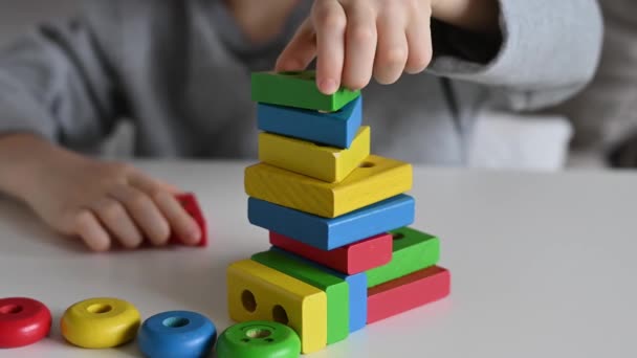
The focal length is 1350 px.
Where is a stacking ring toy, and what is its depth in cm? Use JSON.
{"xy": [101, 322], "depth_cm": 64.2}
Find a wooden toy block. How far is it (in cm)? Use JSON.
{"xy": [329, 195], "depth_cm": 63.4}
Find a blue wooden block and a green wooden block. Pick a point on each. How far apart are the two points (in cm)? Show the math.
Blue wooden block: at (335, 225), depth ≈ 63.9 cm
Green wooden block: at (298, 91), depth ≈ 65.1 cm
Difference across the image ≈ 6.7 cm
Depth difference = 65.1 - 63.9 = 1.2 cm
Total distance = sqrt(difference across the image^2 + depth difference^2) = sqrt(6.7^2 + 1.2^2) = 6.8 cm
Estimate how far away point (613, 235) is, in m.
0.800
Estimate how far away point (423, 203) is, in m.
0.867
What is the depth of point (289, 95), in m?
0.656
